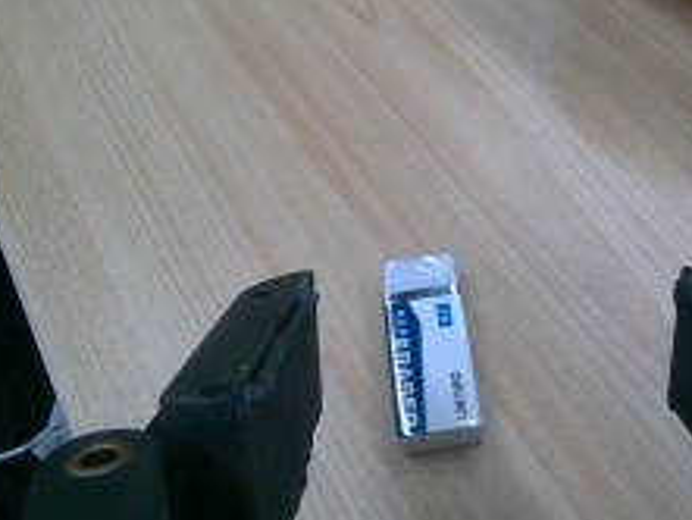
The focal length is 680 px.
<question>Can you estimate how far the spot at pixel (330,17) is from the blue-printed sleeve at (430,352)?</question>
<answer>About 12.5 cm</answer>
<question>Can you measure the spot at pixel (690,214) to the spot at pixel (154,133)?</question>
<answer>About 15.0 cm</answer>
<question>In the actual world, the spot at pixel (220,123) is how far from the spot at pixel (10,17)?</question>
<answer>About 9.8 cm</answer>
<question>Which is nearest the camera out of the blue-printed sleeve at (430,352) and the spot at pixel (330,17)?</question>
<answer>The blue-printed sleeve at (430,352)</answer>
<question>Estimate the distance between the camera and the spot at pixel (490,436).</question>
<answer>About 14.1 cm</answer>
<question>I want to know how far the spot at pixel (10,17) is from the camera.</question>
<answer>About 24.8 cm</answer>
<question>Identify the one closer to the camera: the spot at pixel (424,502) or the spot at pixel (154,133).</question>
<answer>The spot at pixel (424,502)</answer>
